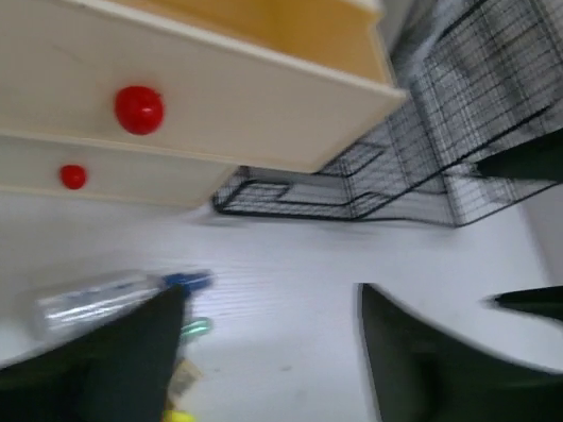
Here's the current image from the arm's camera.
The red knob at pixel (x=139, y=107) is, relative to the gripper in this image, on the left.
Measured against the red knob at pixel (x=139, y=107), the drawer at pixel (x=269, y=81) falls to the right in the image.
